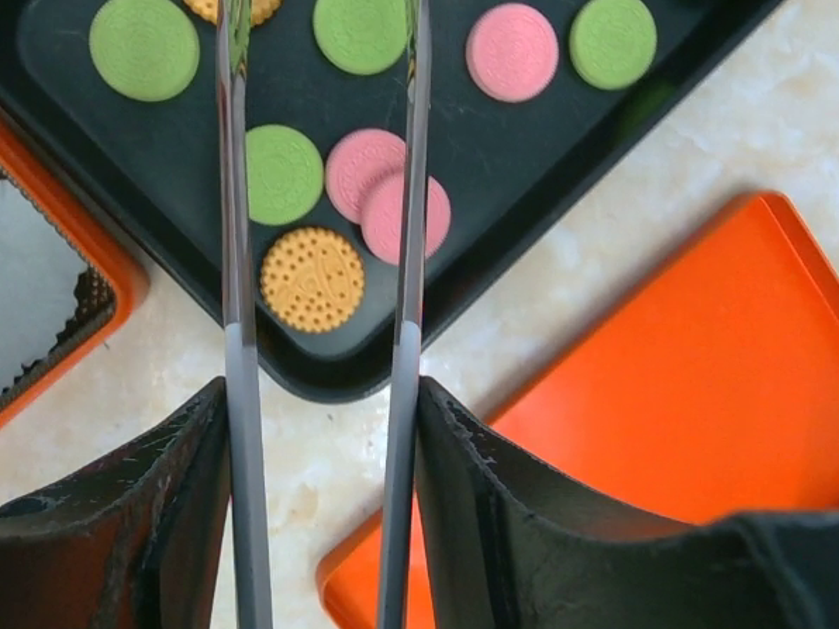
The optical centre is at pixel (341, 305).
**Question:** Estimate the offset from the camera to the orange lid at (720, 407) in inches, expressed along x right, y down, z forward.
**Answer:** (8.5, 2.3, 13.5)

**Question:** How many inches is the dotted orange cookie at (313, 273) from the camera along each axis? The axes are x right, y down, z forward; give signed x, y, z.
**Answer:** (-0.5, -0.6, 11.1)

